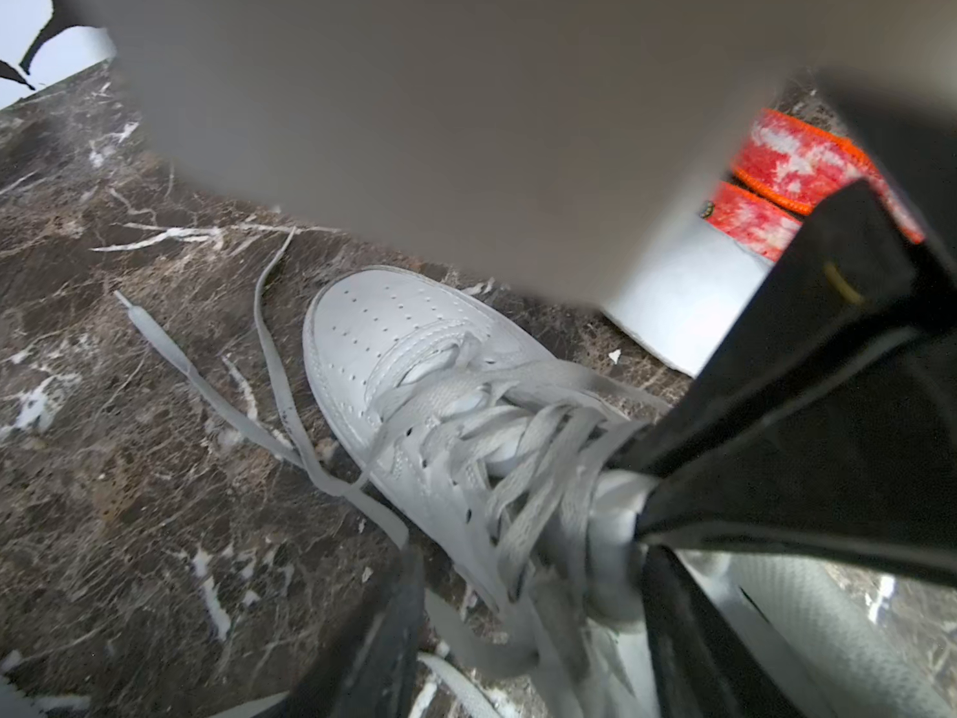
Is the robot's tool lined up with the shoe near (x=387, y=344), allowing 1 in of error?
no
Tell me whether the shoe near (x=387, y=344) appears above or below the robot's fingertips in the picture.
above
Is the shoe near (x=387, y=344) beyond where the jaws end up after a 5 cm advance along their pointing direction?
yes
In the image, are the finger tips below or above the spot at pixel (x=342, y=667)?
above
